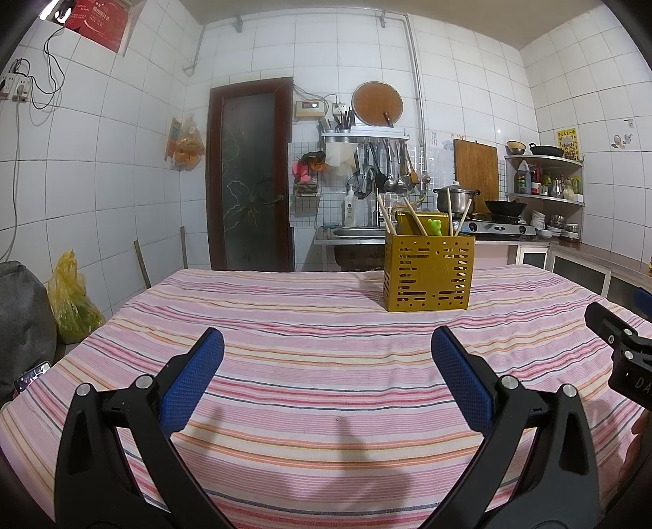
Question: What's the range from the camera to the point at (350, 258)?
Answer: Approx. 1292 mm.

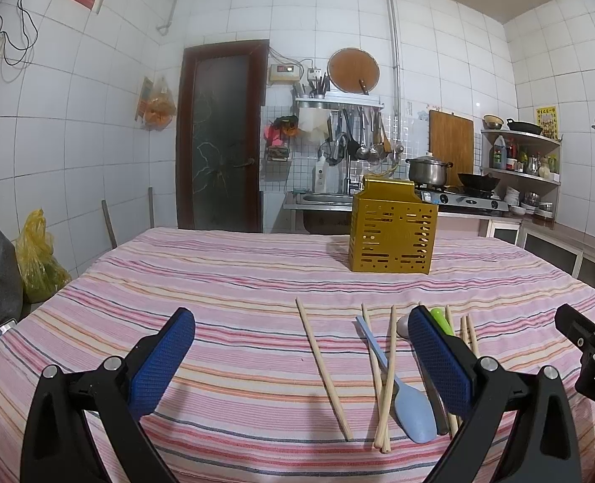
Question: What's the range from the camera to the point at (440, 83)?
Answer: Approx. 1523 mm.

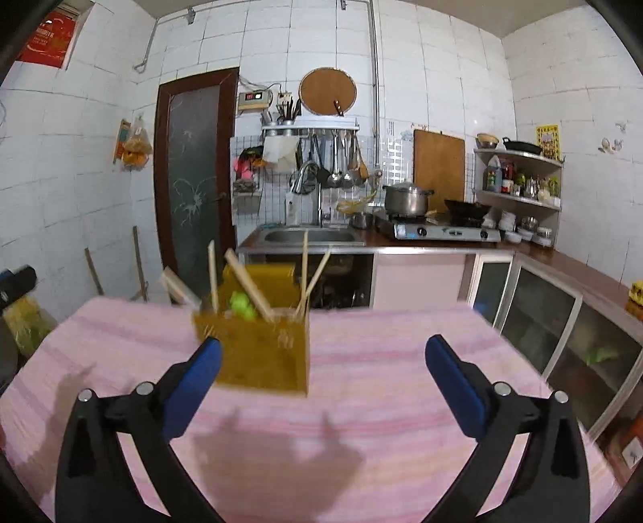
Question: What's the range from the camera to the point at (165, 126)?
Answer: Approx. 1321 mm.

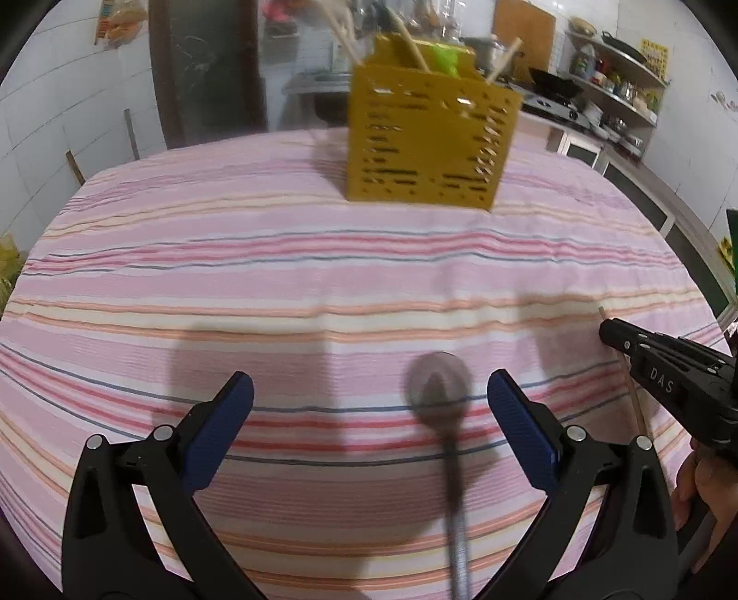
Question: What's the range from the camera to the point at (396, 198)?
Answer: Approx. 263 mm.

